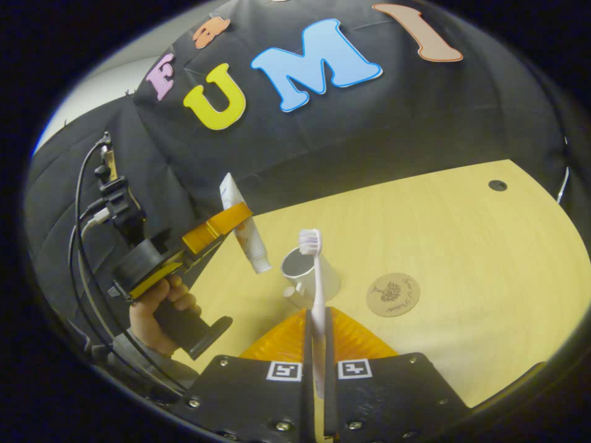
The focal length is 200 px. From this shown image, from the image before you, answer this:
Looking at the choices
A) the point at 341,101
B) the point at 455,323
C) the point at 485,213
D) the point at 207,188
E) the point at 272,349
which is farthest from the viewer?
the point at 207,188

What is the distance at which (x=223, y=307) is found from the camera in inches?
17.46

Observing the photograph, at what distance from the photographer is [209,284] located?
582 millimetres

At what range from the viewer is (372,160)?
56.9 centimetres

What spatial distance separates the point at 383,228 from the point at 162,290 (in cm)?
42.6

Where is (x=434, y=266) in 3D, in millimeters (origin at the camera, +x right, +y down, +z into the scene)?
(232, 84, 264)

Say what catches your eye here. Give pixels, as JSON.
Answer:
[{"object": "toothbrush", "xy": [316, 289]}]

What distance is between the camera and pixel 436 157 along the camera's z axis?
17.94 inches

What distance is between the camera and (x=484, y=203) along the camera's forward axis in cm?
29.7

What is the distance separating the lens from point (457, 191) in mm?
381

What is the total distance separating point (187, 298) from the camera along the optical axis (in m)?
0.183

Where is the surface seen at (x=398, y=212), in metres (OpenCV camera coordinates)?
(0.249, -0.026, 0.436)

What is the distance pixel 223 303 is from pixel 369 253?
0.394 m

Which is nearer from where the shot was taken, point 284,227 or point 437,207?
point 437,207

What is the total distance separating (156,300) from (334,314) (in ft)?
0.556

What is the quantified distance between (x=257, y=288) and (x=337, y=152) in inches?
20.55

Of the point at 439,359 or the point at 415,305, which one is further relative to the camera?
the point at 415,305

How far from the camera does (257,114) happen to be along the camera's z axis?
628 millimetres
